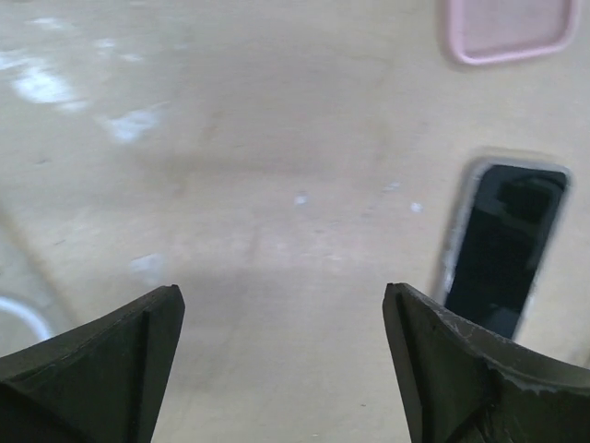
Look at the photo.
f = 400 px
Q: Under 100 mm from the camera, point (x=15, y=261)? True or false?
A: False.
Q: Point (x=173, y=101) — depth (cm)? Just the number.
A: 17.7
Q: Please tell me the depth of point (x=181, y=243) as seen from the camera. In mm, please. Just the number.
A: 199
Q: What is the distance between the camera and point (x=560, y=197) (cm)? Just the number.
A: 24.3
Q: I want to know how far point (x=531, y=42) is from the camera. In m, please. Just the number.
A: 0.213
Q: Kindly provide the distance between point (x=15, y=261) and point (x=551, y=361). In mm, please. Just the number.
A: 207
